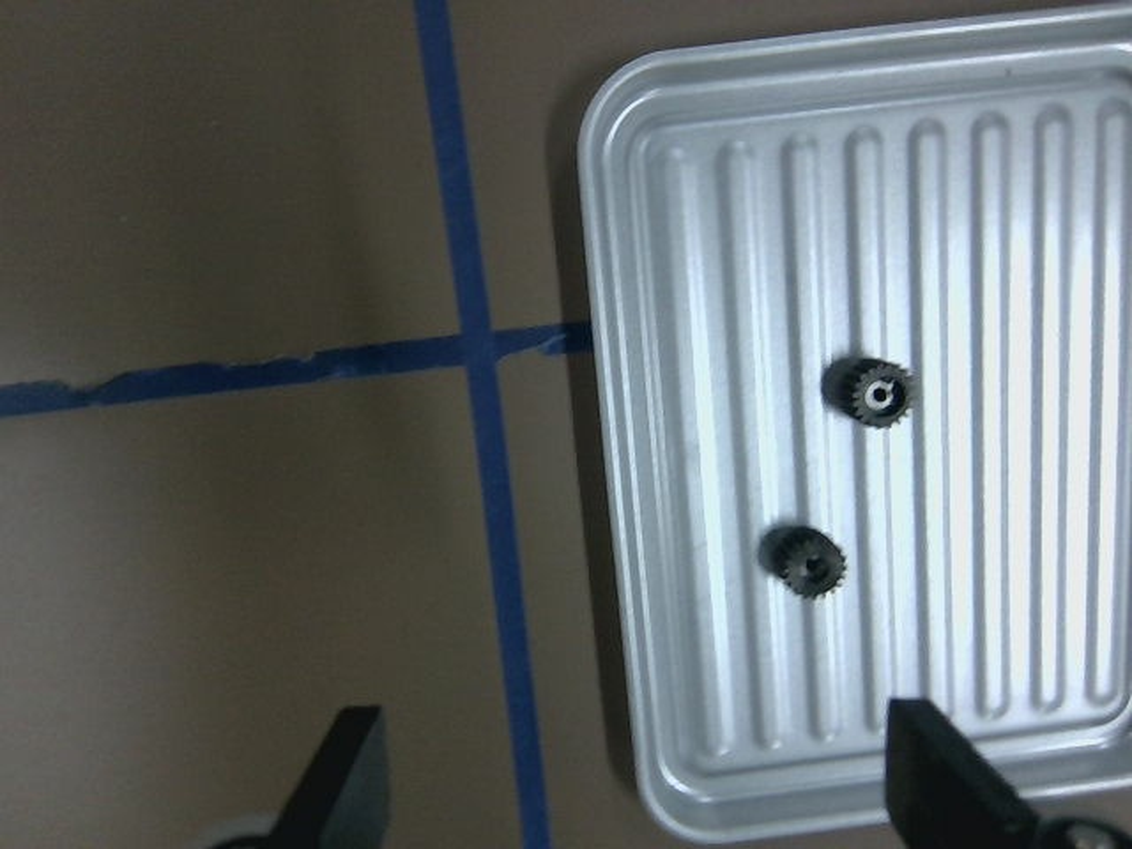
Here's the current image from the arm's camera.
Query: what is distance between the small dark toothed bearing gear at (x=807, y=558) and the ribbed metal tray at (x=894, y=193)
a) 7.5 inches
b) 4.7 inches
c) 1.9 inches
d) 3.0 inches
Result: b)
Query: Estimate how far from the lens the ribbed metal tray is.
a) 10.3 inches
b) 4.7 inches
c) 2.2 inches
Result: a)
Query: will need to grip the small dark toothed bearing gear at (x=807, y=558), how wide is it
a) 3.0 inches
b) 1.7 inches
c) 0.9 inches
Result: c)
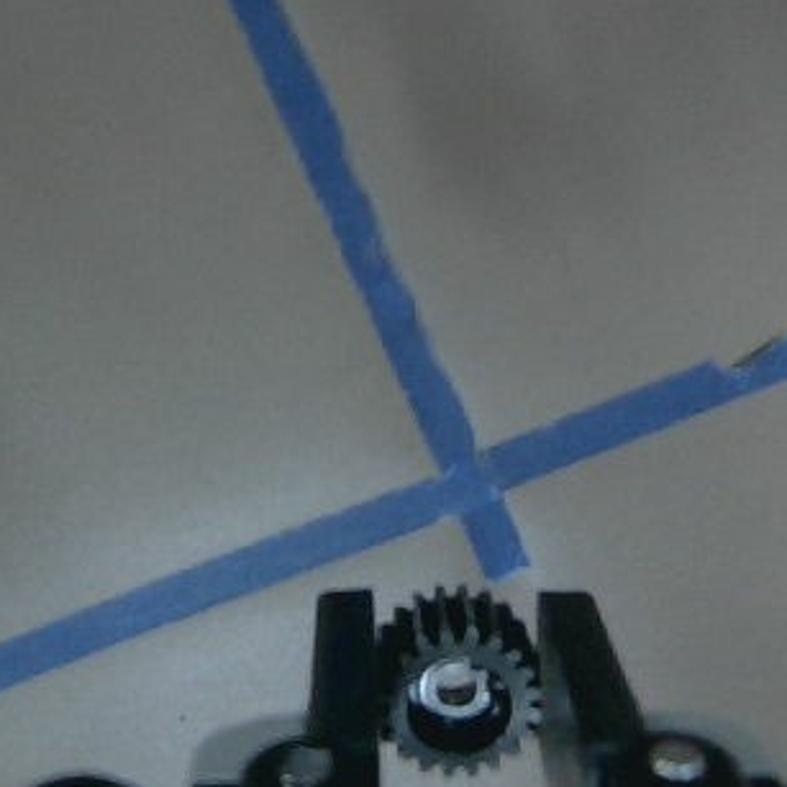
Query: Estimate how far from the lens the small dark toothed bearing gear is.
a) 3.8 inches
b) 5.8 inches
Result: b)
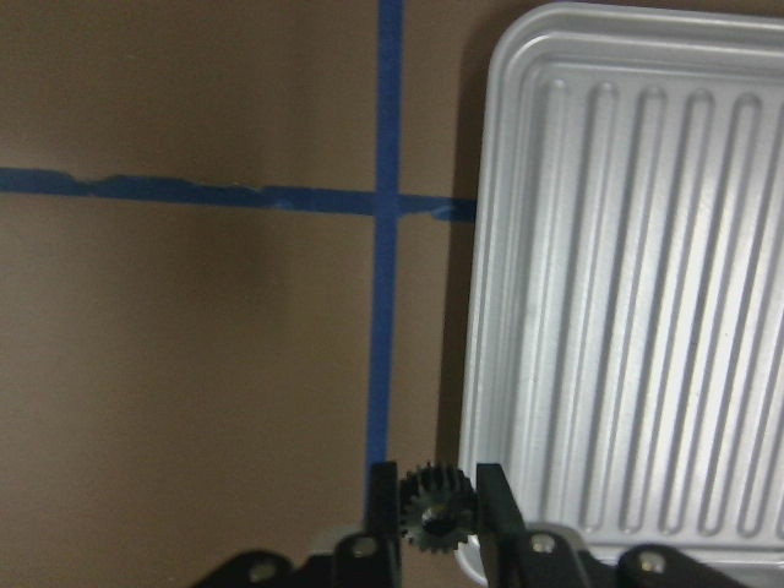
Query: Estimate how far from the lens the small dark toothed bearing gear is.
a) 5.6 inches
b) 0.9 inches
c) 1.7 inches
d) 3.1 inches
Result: a)
